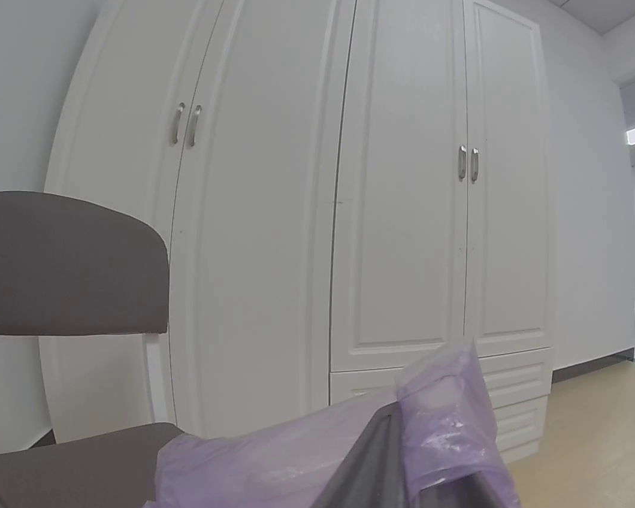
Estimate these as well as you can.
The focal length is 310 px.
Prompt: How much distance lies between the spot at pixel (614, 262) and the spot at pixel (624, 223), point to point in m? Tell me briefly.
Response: 0.35 meters or so.

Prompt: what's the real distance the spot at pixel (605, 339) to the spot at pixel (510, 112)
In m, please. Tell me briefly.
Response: That's roughly 1.87 meters.

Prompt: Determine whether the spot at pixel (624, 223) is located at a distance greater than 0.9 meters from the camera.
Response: yes

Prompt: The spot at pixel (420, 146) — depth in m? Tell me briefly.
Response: Approximately 0.83 meters.

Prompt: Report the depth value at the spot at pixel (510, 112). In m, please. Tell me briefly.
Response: Approximately 0.87 meters.

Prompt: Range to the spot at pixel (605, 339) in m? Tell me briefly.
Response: The spot at pixel (605, 339) sits about 1.52 meters away.

